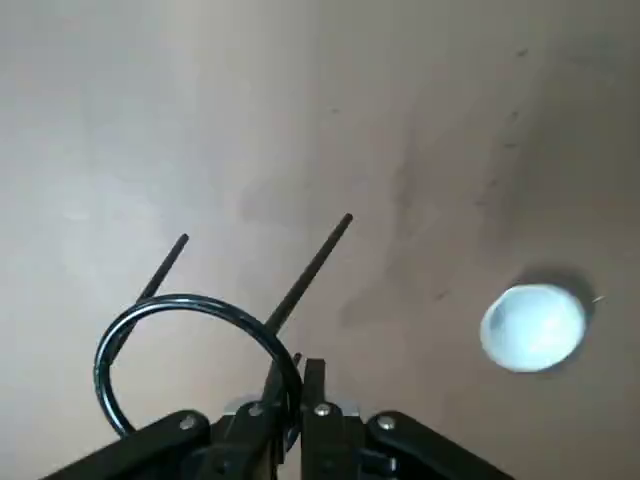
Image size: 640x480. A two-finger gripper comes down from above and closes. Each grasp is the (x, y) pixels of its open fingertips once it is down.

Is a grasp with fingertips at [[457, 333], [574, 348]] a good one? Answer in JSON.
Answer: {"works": true}

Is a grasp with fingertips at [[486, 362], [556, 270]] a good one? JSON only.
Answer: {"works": true}

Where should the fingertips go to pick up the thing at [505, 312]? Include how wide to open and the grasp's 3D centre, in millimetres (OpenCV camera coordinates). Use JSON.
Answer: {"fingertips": [[469, 349], [579, 283]], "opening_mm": 90, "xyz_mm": [147, 56, 282]}

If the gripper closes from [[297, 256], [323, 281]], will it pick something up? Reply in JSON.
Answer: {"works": true}

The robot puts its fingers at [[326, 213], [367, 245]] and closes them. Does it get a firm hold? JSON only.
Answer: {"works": false, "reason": "slips"}

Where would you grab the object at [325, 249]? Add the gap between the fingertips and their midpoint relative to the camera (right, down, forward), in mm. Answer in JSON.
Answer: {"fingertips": [[311, 295], [324, 231]], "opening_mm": 52, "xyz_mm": [-2, 17, 286]}

